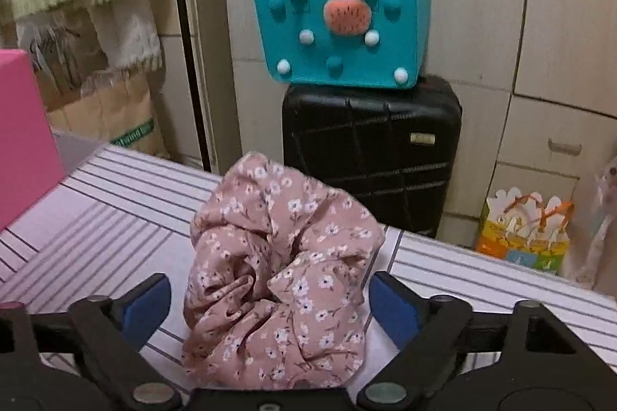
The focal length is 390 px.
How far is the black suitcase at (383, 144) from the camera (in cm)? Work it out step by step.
Physical span ≈ 34.5 cm
Edge pixels: (282, 121), (453, 161)
Span in the image = √((453 − 282)² + (161 − 121)²) = 176 px
Distance = focal length × physical span / span in the image = 390 × 34.5 / 176 = 76.4 cm
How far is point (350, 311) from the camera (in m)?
0.139
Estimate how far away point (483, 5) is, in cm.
67.9
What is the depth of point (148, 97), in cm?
113.1
